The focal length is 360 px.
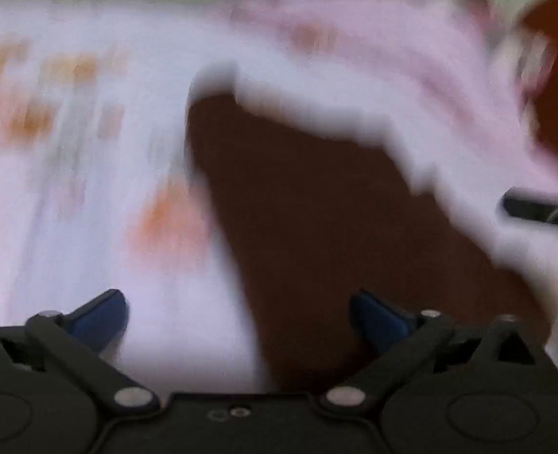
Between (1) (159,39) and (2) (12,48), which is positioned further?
(1) (159,39)

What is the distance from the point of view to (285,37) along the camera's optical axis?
0.681 meters

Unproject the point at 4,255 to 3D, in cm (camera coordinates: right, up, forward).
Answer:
(-12.8, -1.5, 13.4)

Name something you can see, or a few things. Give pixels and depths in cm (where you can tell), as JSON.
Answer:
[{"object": "bed", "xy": [8, 219], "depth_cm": 14.9}, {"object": "dark maroon garment", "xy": [299, 219]}]

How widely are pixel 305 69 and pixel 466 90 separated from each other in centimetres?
33.6

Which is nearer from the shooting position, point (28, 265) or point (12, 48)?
point (28, 265)

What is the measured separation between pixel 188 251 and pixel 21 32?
0.480m

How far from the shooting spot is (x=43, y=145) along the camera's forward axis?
0.663ft

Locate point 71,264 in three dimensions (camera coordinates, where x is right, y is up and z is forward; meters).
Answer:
(-0.095, -0.019, 0.148)

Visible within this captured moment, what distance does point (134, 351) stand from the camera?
0.423 feet

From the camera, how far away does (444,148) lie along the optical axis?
17.56 inches

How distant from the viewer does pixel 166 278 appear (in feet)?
0.536

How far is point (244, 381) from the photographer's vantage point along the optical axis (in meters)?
0.136

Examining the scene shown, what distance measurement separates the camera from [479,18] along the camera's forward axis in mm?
632

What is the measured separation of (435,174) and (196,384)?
32.5cm

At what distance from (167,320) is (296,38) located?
0.676 metres

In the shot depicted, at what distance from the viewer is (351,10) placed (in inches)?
25.16

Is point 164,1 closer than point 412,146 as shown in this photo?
No
